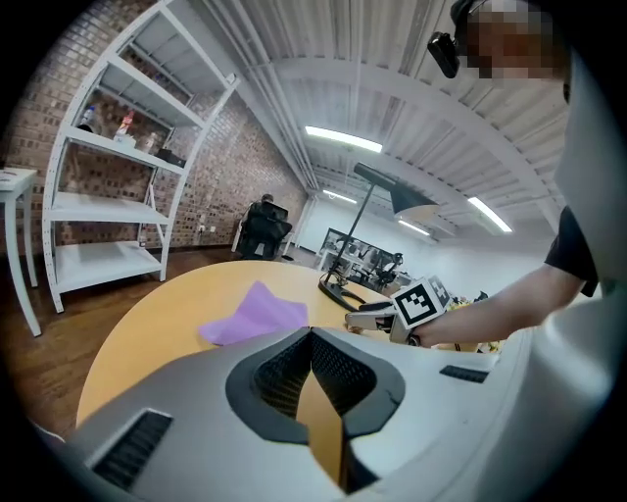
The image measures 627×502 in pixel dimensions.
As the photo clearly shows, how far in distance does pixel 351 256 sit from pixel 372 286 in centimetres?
102.8

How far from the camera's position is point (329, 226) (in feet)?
17.494

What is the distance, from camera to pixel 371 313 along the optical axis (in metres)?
0.276

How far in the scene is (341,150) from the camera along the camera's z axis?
2.773 metres

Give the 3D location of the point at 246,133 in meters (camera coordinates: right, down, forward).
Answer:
(-1.050, -1.883, 1.902)

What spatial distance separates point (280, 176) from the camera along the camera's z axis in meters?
3.543

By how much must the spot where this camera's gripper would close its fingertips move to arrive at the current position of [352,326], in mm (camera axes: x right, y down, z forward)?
(82, 118, 202)

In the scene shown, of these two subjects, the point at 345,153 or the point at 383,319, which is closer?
the point at 383,319

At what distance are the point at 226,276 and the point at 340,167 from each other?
4.494 meters

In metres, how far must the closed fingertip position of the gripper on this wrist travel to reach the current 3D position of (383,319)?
0.210

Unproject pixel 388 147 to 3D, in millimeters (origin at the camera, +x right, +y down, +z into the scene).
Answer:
(1435, -1968, 2302)

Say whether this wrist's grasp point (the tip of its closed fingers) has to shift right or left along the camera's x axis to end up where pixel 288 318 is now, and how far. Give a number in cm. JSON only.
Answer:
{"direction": "left", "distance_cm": 5.3}

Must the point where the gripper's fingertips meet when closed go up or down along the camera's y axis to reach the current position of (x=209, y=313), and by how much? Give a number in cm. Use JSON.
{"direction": "down", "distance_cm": 4.7}

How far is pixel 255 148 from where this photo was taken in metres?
2.258

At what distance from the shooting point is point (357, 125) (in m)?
2.095

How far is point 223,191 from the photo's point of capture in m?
2.071

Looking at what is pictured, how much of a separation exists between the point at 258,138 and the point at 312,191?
3162 mm

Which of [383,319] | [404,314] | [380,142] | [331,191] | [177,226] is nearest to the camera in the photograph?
[404,314]

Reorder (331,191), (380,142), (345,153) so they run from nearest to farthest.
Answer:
(380,142), (345,153), (331,191)

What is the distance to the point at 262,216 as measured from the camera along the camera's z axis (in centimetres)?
152.3

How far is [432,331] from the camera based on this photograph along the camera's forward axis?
7.58 inches

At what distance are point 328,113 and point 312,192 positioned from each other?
10.616ft

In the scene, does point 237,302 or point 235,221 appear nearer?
point 237,302

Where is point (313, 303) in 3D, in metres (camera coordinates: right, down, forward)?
(0.002, 0.141, 0.394)

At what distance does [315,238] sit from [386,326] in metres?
5.331

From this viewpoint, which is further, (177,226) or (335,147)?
(335,147)

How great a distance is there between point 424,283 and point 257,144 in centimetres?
306.1
